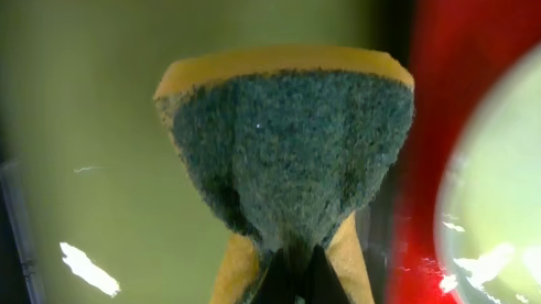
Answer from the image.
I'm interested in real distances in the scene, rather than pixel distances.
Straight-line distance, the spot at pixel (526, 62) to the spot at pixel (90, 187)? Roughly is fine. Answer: 21 centimetres
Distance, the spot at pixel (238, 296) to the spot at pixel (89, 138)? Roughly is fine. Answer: 12 centimetres
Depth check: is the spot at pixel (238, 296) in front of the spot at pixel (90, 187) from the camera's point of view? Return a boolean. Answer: True
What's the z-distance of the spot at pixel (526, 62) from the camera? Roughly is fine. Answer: 15 centimetres
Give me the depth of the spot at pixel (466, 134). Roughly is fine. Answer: 16 centimetres
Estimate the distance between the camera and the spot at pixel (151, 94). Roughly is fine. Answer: 17 centimetres
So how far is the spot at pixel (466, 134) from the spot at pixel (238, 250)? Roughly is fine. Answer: 12 centimetres
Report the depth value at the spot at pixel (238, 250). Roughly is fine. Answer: 11 centimetres
